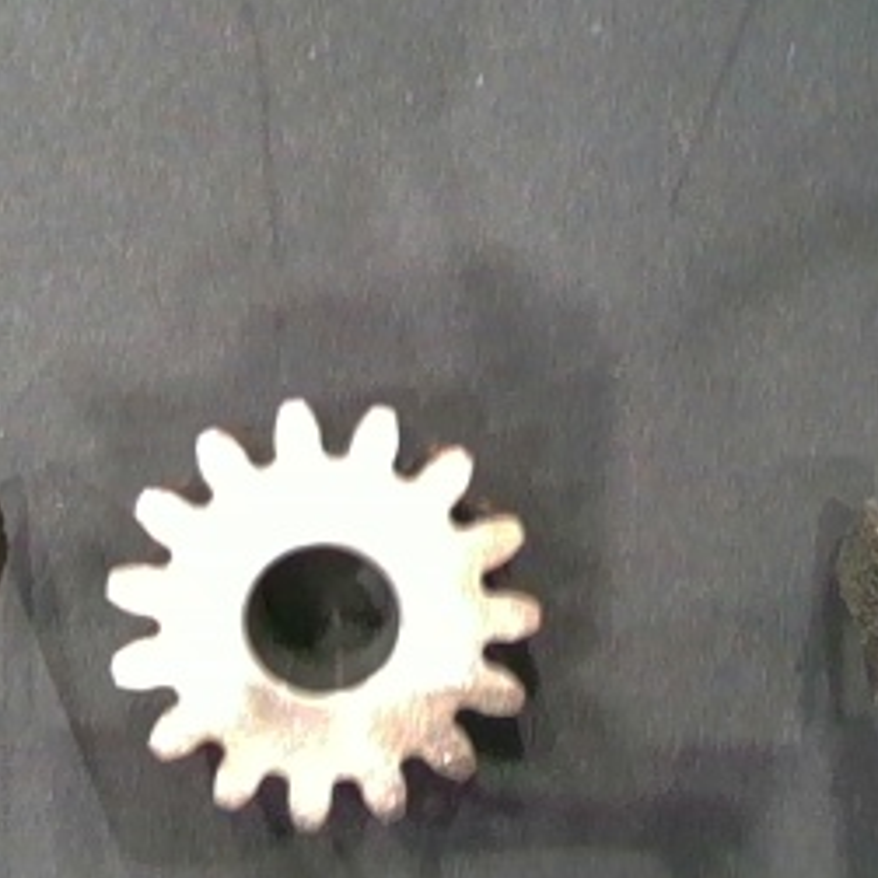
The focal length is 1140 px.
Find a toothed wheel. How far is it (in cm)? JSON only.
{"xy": [323, 610], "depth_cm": 13.5}
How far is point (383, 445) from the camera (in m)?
0.12
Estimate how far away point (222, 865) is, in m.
0.14
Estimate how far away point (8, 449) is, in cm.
13.6
